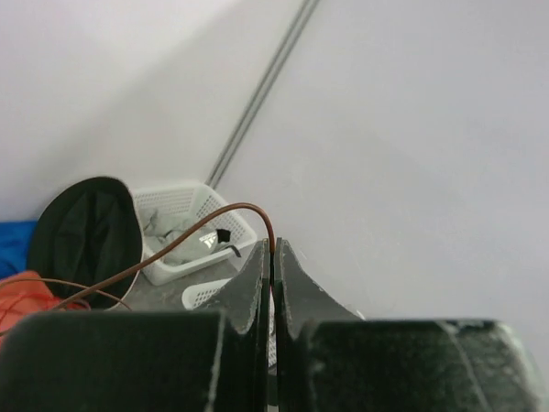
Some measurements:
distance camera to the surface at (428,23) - 72.4 centimeters.
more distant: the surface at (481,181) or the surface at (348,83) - The surface at (348,83).
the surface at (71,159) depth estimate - 74.5 centimeters.
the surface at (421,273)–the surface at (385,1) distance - 60.0 centimeters.
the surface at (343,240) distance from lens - 88.6 centimeters.
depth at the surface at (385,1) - 76.9 centimeters.
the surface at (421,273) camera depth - 78.1 centimeters.
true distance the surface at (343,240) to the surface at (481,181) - 33.2 centimeters.
